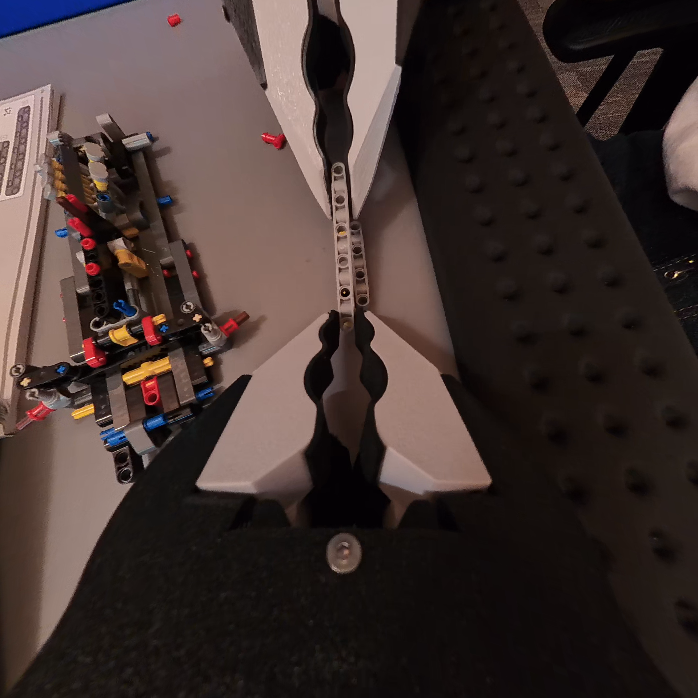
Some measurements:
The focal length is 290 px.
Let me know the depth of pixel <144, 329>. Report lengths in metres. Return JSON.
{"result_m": 0.142}
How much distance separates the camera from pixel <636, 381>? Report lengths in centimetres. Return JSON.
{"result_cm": 12.4}
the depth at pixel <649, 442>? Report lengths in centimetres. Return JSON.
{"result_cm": 11.7}
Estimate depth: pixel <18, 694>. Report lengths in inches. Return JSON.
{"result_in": 1.5}
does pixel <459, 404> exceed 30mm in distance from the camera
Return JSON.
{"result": true}
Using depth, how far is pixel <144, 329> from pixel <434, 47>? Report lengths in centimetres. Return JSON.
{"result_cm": 25.2}
